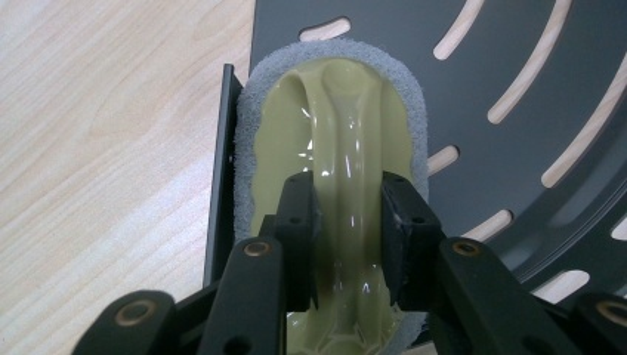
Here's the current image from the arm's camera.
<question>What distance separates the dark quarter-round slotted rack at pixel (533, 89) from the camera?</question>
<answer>15.5 cm, roughly.</answer>
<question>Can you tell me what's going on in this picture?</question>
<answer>A black two-fingered gripper is closed around the handle of a shiny green scrubber with a spongy pad beneath it. The scrubber is over the edge of a dark rack with curved slots cut through it. Pale wood-grain surface shows on the left and through the slots.</answer>
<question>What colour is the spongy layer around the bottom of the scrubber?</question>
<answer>The spongy layer is grey.</answer>
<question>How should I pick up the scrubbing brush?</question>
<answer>Grip the raised ridge along its middle.</answer>
